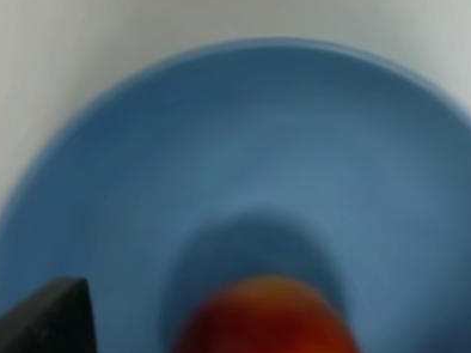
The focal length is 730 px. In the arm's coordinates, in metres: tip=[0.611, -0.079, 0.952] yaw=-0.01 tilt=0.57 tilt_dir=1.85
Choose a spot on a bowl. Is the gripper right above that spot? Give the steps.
Bowl: pixel (454, 182)
Going straight down, the gripper lands at: (408, 286)
Error right in the image: about 0.020 m
Error up in the image: about 0.040 m
Image right, in the arm's axes = (cos(yaw), sin(yaw)) = (cos(-0.01), sin(-0.01)) = (1.000, -0.010)
Image up, in the arm's axes = (-sin(yaw), cos(yaw)) = (0.010, 1.000)
Move = error right * image right + error up * image up = 0.020 * (1.000, -0.010) + 0.040 * (0.010, 1.000) = (0.020, 0.040) m
New position = tip + move = (0.611, -0.079) + (0.020, 0.040) = (0.631, -0.039) m
Distance to move = sqrt(0.020^2 + 0.040^2) = 0.045 m
Lined up (within 0.02 m)? 0.045 >= 0.02, so no
